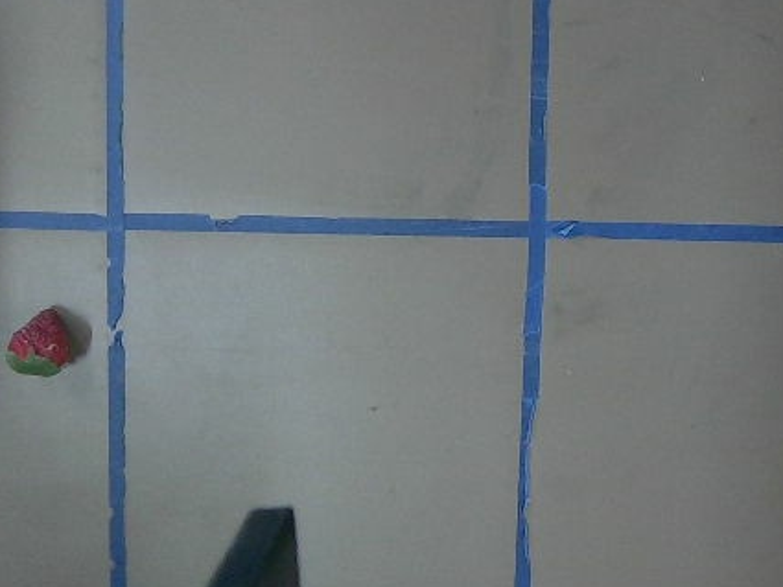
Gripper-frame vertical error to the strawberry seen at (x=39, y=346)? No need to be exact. down: 5 centimetres
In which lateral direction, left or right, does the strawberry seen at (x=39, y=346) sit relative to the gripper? left
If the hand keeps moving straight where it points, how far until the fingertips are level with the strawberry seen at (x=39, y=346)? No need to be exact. 31 centimetres
